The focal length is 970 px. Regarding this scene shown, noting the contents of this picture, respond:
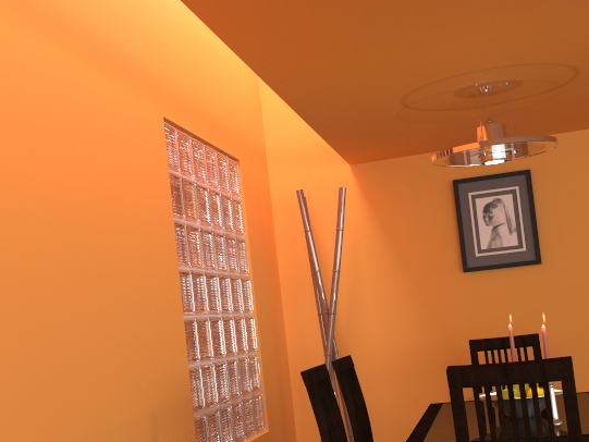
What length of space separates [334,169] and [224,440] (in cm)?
177

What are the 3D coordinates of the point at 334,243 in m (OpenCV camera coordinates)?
(0.20, 0.11, 4.95)

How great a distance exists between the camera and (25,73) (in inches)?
92.9

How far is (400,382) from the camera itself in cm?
483

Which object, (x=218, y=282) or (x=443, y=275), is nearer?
(x=218, y=282)

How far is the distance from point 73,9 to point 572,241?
2869mm

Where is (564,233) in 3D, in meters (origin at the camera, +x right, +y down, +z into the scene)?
(1.27, 0.06, 4.74)

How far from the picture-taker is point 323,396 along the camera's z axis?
3033mm

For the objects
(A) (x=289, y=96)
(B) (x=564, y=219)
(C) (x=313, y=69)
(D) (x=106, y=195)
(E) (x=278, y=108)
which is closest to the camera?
(D) (x=106, y=195)

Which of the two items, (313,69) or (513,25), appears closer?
(513,25)

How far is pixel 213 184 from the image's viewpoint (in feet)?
13.2

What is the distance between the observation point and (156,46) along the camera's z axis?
3.44 metres

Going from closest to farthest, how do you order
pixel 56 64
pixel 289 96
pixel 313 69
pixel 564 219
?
pixel 56 64
pixel 313 69
pixel 289 96
pixel 564 219

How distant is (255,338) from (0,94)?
2.37 meters

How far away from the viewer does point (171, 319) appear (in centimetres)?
320

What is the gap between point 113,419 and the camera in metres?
2.60

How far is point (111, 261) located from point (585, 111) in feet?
7.92

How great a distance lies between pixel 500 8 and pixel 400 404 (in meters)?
2.60

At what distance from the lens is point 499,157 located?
352 cm

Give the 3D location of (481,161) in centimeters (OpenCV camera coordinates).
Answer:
(66, -21, 355)

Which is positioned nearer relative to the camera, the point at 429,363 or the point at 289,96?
the point at 289,96

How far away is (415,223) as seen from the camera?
16.0 ft

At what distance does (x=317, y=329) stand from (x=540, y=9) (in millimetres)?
2527
